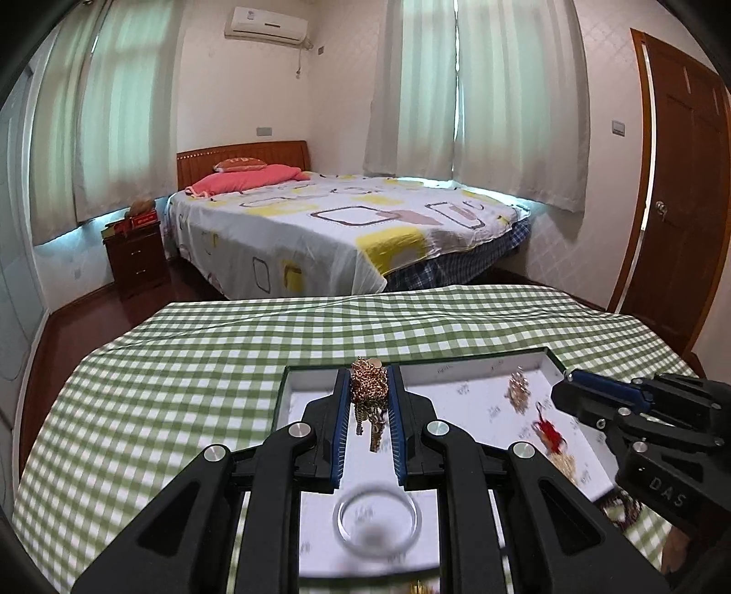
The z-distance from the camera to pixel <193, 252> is 1.36 metres.
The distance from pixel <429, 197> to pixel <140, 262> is 1.92 metres.
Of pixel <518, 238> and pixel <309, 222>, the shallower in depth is pixel <309, 222>.
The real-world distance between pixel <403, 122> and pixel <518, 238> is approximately 1.16 metres.
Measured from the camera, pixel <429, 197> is 1.29 metres away.
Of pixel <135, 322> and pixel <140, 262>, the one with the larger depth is pixel <140, 262>.
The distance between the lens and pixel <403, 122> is 1.69 metres.
